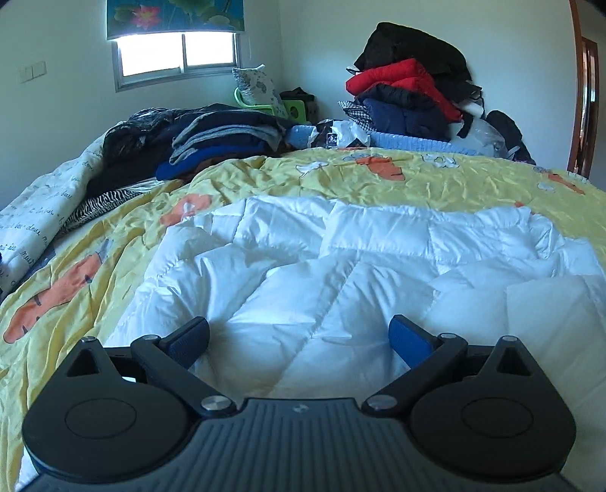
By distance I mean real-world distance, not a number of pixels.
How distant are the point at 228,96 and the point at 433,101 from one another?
154.5cm

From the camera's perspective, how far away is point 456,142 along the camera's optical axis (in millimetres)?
1430

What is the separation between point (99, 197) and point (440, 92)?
1752mm

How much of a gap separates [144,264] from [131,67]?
1.922 m

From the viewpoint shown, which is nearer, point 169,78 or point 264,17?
point 169,78

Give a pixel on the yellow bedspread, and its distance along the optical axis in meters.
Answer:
(341, 178), 0.489 meters

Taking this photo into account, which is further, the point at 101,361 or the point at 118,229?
the point at 118,229

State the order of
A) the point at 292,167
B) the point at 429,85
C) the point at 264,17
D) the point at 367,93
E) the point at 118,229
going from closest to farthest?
1. the point at 118,229
2. the point at 292,167
3. the point at 429,85
4. the point at 367,93
5. the point at 264,17

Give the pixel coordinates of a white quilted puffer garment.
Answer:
[341, 265]

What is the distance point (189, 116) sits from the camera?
28.80 inches

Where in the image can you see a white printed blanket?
(34, 212)

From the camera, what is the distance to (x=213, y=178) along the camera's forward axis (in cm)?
47.8

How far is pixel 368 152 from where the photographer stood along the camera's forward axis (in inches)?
26.08

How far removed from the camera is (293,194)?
0.430 m

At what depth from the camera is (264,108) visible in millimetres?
1868

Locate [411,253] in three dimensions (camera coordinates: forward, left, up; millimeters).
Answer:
(187, -78, 0)

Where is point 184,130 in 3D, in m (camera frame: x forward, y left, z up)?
(0.598, 0.279, 0.295)

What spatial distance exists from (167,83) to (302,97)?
1231 millimetres

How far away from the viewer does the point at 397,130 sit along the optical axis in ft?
4.522

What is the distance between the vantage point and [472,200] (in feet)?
1.382
